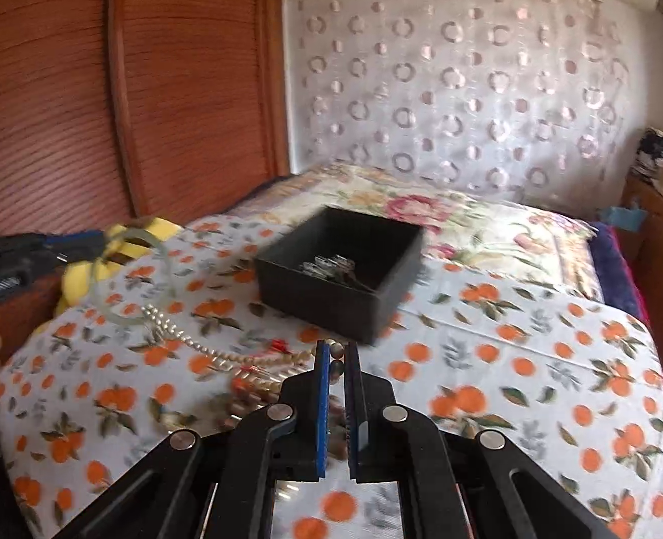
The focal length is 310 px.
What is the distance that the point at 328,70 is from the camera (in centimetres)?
190.9

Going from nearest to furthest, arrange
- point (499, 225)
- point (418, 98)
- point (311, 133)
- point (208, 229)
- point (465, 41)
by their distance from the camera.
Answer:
point (208, 229) < point (499, 225) < point (465, 41) < point (418, 98) < point (311, 133)

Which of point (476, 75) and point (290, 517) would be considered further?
point (476, 75)

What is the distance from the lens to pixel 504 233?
3.196ft

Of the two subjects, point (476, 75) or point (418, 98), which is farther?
point (418, 98)

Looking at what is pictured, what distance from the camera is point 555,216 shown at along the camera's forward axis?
1.077 meters

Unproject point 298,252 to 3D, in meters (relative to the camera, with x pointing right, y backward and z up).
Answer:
(-0.035, -0.336, 0.019)

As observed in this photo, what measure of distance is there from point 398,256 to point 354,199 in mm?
945

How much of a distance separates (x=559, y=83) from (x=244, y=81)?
69.93 inches

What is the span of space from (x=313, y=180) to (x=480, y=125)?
1192mm

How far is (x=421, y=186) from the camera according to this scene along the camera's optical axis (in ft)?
4.400

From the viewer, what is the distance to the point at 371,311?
0.753ft

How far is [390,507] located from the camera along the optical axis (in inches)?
5.65

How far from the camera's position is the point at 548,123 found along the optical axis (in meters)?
1.428

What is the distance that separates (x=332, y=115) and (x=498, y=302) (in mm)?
2144

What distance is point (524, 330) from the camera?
253 mm

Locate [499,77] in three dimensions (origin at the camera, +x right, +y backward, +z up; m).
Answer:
(1.021, -1.442, 1.182)

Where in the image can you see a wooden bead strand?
(336, 368)
